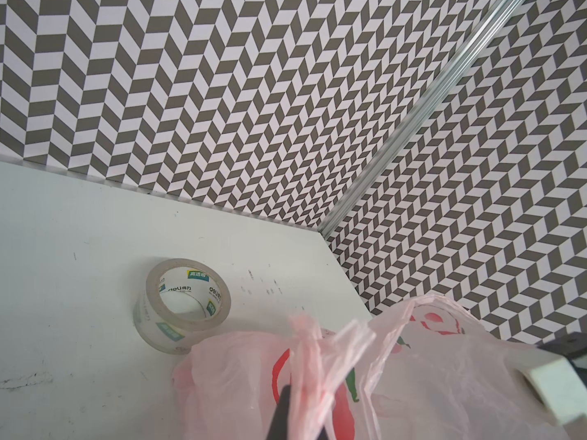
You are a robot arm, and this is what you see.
Q1. Seen from the camera, which is farther off, point (288, 227) or point (123, 156)?
A1. Point (288, 227).

Q2. I need to know which is nearer the camera, point (129, 435) or point (112, 262).
A2. Point (129, 435).

Q3. depth from camera for point (35, 242)
A3. 0.307 m.

Q4. Tell me the distance between the camera and point (191, 315).
A4. 0.350 m.

Q5. How far does point (288, 227) sit from point (129, 435)?
A5. 0.513 m.

Q6. What distance separates point (123, 156) from point (112, 262)?
A6. 0.188 m.

Q7. How far away from the viewer does point (51, 329) sit?
A7. 0.255 m.

